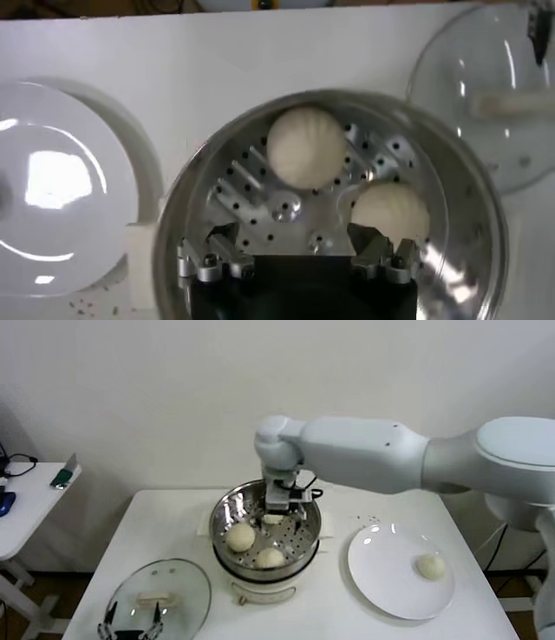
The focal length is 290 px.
Of the surface at (311, 114) and the surface at (90, 234), the more remote from the camera is the surface at (90, 234).
Of the surface at (214, 195) and the plate @ (52, 186), the more remote from the camera is the plate @ (52, 186).
Of the surface at (84, 46) and the surface at (386, 98), the more remote from the camera is the surface at (84, 46).
